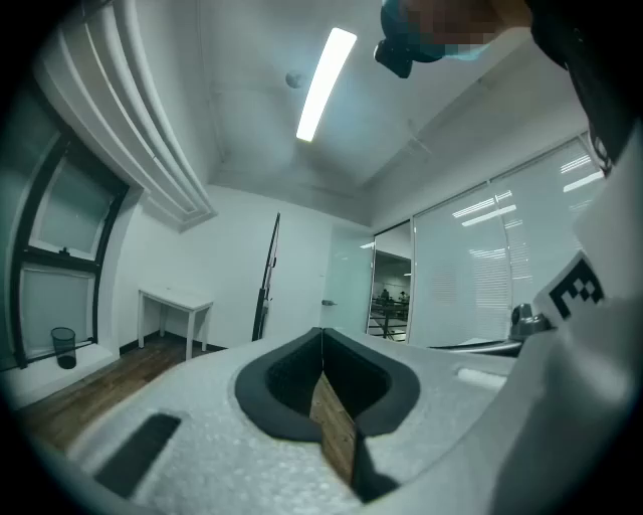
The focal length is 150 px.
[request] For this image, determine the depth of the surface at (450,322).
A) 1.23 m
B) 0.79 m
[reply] A
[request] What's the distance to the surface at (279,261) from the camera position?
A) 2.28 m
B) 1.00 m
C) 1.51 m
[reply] A
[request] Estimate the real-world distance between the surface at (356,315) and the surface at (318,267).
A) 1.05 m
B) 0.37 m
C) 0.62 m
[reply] A
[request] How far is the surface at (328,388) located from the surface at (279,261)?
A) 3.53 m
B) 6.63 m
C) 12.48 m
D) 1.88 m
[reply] D
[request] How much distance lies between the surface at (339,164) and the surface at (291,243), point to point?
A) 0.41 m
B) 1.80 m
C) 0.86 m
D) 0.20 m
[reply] B
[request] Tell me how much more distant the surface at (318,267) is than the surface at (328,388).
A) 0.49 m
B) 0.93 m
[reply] B
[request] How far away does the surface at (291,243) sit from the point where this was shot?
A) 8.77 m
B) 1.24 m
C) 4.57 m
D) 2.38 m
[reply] D
